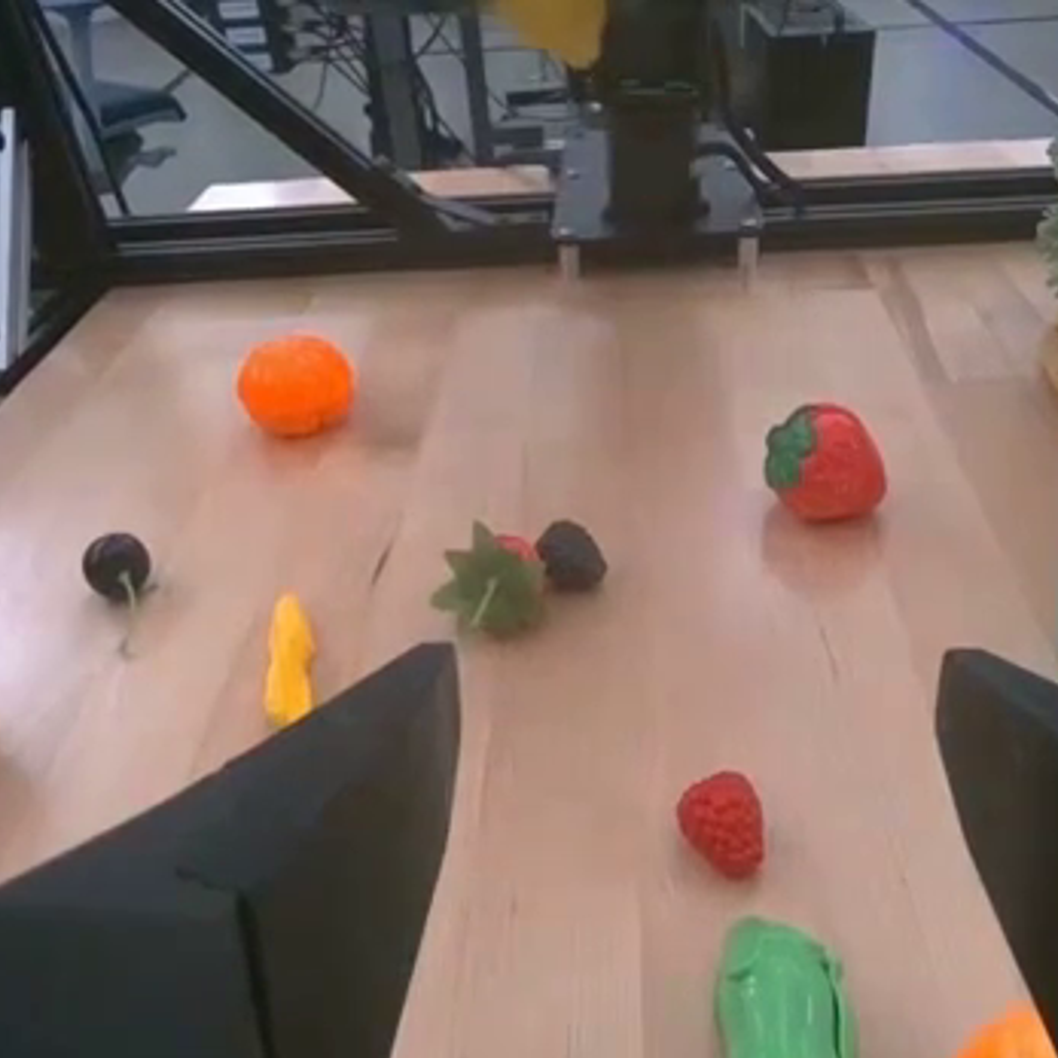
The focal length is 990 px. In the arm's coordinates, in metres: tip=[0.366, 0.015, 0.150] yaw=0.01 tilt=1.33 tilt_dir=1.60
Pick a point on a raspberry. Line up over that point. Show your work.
Raspberry: pixel (721, 821)
Where the gripper would land: below the image
Error right in the image ≈ 0.010 m
Error up in the image ≈ 0.099 m
Image right, in the arm's axes = (cos(yaw), sin(yaw)) = (cos(0.01), sin(0.01)) = (1.000, 0.010)
Image up, in the arm's axes = (-sin(yaw), cos(yaw)) = (-0.010, 1.000)
Move = error right × image right + error up × image up = 0.010 × (1.000, 0.010) + 0.099 × (-0.010, 1.000) = (0.009, 0.099) m
Goal = tip + move = (0.366, 0.015) + (0.009, 0.099) = (0.375, 0.114) m
Distance to move = √(0.009² + 0.099²) = 0.099 m
Lined up already (within 0.02 m)? 0.099 ≥ 0.02, so no
